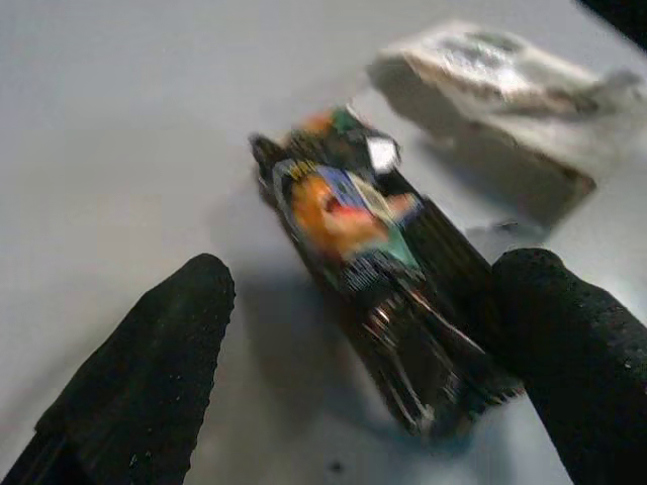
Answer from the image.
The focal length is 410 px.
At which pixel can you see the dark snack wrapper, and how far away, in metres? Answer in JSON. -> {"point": [380, 253], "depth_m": 0.114}
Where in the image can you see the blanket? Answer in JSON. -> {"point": null}
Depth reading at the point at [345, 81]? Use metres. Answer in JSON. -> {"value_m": 0.223}
